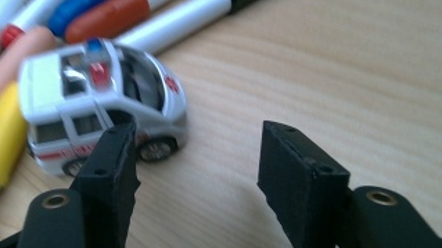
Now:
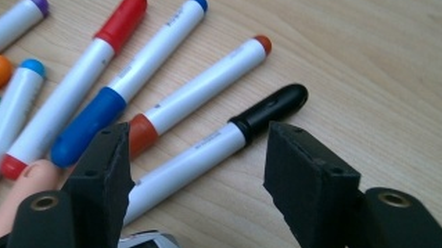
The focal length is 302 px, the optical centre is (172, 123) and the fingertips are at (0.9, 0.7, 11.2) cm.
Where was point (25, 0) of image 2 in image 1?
out of view
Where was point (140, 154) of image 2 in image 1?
[130, 25]
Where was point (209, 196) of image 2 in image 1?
[201, 53]
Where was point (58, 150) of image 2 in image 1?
[55, 20]
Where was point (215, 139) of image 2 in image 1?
out of view
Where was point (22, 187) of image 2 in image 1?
[22, 47]
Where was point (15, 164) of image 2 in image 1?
[16, 31]
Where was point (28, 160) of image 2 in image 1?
[28, 28]
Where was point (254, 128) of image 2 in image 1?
out of view
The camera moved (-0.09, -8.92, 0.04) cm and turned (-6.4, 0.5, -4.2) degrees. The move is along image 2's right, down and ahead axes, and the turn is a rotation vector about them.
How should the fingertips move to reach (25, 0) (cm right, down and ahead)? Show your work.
Same point in image 1: out of view, so can't triangulate
Estimated depth: about 19.1 cm
Right of the camera = (x - centre x) * depth / focal length = (25 - 172) * 19.1 / 302 = -9.3 cm
Down from the camera = (y - centre y) * depth / focal length = (0 - 123) * 19.1 / 302 = -7.8 cm
From the fingertips = (right, down, depth) - fingertips = (-9.3, -7.8, 19.1) - (0.9, 0.7, 11.2) = (-10.2, -8.5, 7.9) cm
Between the fingers? no
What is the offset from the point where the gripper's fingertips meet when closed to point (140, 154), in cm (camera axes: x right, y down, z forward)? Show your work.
Same point in image 1: (130, 25)
Lens distortion: small
Without the rotation = (130, 25) rotated by (6.4, -0.5, 4.2) degrees = (134, -17)
Shift in y = -17 - 154 = -171 px
Pixels from centre = -17 - 123 = -140 px
Depth = (focal length * move down - pixels from centre * move ahead) / shift = (302 * (-8.92) - (-140) * 0.04) / (-171) = (-2693.84 - (-5.6)) / (-171) = -2688.24 / (-171) = 15.7 cm
Right of the camera = (x - centre x) * depth / focal length = (140 - 172) * 15.7 / 302 = -1.7 cm
Down from the camera = (y - centre y) * depth / focal length = (154 - 123) * 15.7 / 302 = 1.6 cm
From the fingertips = (right, down, depth) - fingertips = (-1.7, 1.6, 15.7) - (0.9, 0.7, 11.2) = (-2.6, 0.9, 4.5) cm
Between the fingers? no
